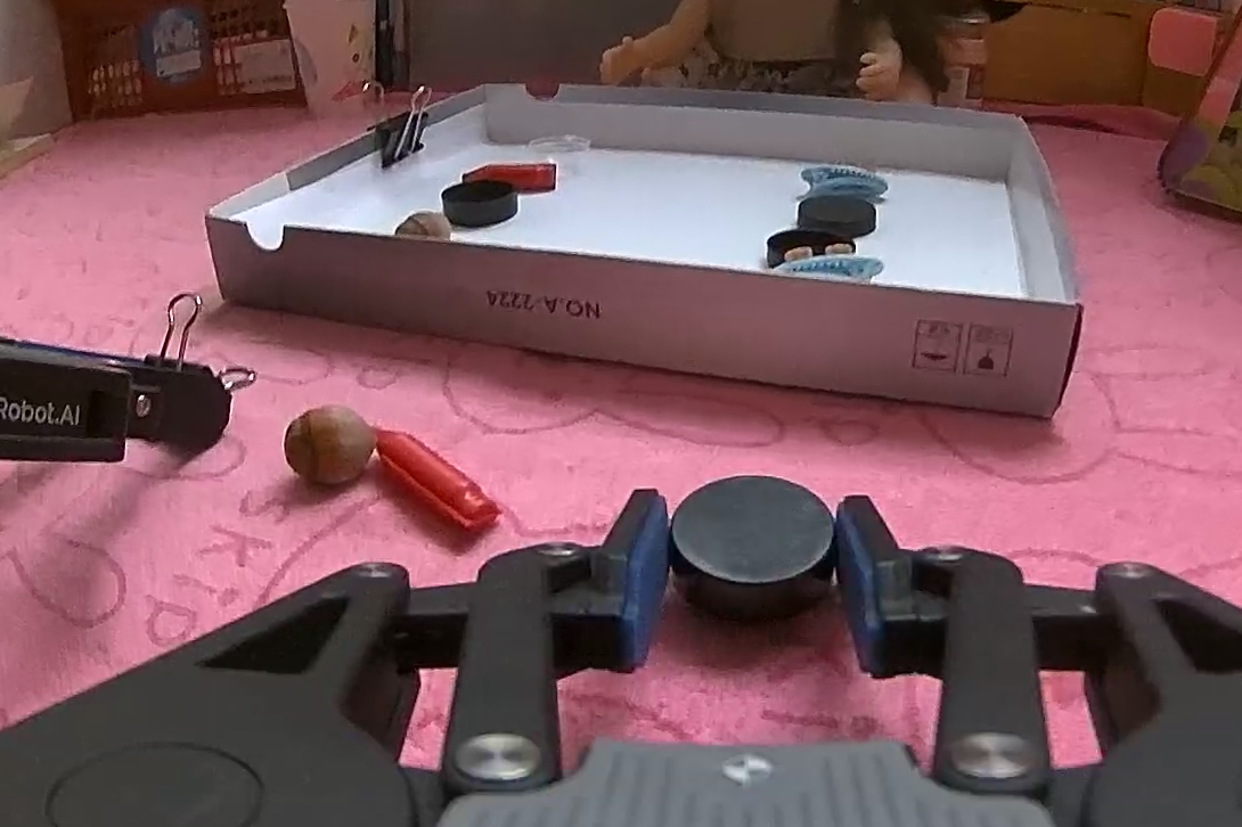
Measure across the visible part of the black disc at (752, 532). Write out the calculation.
Actual size ≈ 2.7 cm
Endpoints: (752, 476), (752, 620)
Apparent size = 620 − 476 = 144 px
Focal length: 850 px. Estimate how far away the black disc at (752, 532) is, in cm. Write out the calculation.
Depth = focal length × actual size / apparent size = 850 × 2.7 / 144 = 15.9 cm
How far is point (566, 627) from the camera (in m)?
0.10
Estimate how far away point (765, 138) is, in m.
0.44
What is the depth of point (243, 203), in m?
0.29
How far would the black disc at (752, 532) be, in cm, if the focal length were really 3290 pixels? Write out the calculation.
Depth = focal length × actual size / apparent size = 3290 × 2.7 / 144 = 61.7 cm
